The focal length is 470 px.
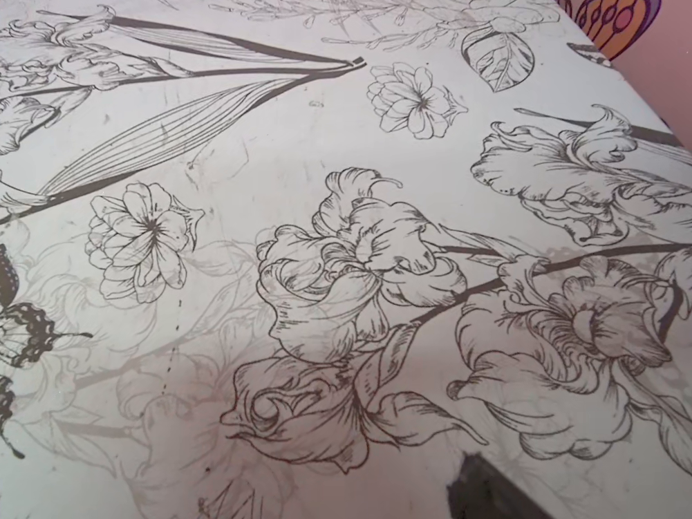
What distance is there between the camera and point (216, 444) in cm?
16.6

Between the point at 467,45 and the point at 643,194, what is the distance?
13.4 centimetres

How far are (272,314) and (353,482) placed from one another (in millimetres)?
65

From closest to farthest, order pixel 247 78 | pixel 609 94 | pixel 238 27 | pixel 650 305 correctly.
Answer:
pixel 650 305, pixel 247 78, pixel 238 27, pixel 609 94

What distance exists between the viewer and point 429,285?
0.22 metres

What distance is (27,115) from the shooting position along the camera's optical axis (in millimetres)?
226

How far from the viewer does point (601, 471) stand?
0.20 meters

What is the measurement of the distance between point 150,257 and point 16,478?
94 mm

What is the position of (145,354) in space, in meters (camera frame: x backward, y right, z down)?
(-0.175, -0.080, 0.036)

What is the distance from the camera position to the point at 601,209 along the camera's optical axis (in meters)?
0.27

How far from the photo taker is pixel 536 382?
0.689 ft

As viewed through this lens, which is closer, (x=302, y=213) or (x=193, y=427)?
(x=193, y=427)

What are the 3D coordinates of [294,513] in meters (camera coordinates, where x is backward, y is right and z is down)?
(-0.162, -0.019, 0.078)

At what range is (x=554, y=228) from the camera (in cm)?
25.7

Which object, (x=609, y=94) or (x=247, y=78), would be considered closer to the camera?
(x=247, y=78)

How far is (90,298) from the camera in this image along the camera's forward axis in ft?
0.59

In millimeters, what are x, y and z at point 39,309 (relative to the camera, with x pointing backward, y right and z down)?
(-172, -127, 21)

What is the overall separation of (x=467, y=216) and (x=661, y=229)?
3.60 inches

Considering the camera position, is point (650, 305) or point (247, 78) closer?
point (650, 305)

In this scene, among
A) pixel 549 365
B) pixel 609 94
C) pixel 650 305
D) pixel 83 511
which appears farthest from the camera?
pixel 609 94

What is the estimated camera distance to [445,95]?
30.3 cm

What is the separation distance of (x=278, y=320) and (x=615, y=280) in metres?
0.15

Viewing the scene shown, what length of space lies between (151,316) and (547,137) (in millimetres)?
236
